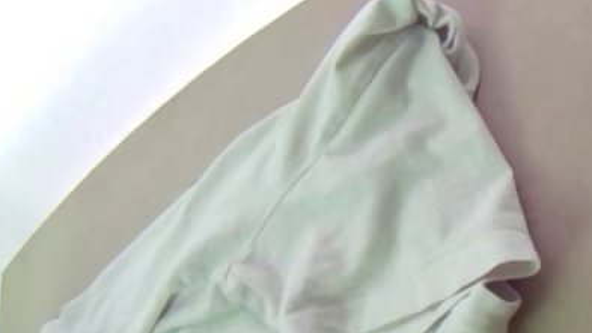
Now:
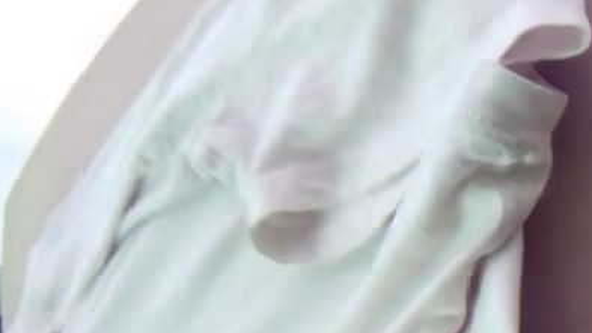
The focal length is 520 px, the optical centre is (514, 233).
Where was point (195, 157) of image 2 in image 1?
[228, 289]
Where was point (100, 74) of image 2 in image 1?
[111, 182]
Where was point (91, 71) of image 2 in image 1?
[100, 175]
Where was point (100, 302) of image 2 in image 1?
out of view
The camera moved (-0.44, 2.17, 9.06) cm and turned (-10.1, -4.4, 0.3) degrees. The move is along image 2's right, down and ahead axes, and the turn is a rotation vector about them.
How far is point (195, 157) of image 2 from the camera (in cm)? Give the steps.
Match in image 1: (228, 289)
Lens distortion: too large to triangulate
Depth by eye: about 21.0 cm
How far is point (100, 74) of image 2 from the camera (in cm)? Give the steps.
Match in image 1: (111, 182)
Lens distortion: too large to triangulate
Depth by eye: about 36.9 cm
